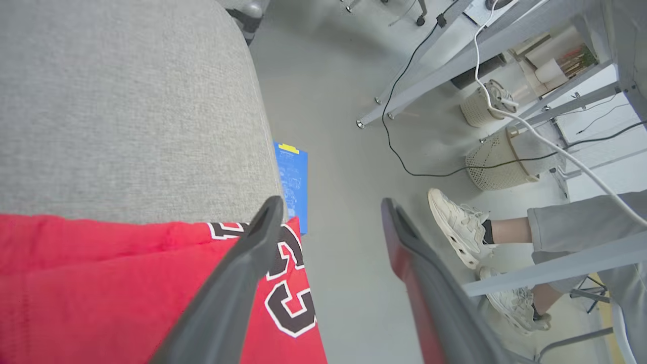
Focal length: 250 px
> what depth is the point at (222, 51) at
A: 29.7 cm
B: 46.2 cm
A: 29.7 cm
> Estimate the camera's range to the point at (65, 32).
A: 18.8 cm
B: 30.6 cm
A: 18.8 cm
> What's the distance to the point at (447, 281) from the camera position?
A: 6.7 cm
B: 4.4 cm
A: 6.7 cm
> Say the depth of the point at (420, 290).
A: 23.8 cm
B: 10.4 cm
C: 6.9 cm
D: 15.8 cm
C: 6.9 cm
> Does the point at (48, 154) appear closer to the camera than the point at (267, 182) in this picture?
A: No
B: Yes
B: Yes
> Is it more than 40 cm from the camera to the point at (228, 120)?
A: Yes
B: No
B: No
> How much is the distance from the point at (420, 290) to the point at (267, 182)?
A: 22.3 cm
B: 12.2 cm
A: 22.3 cm
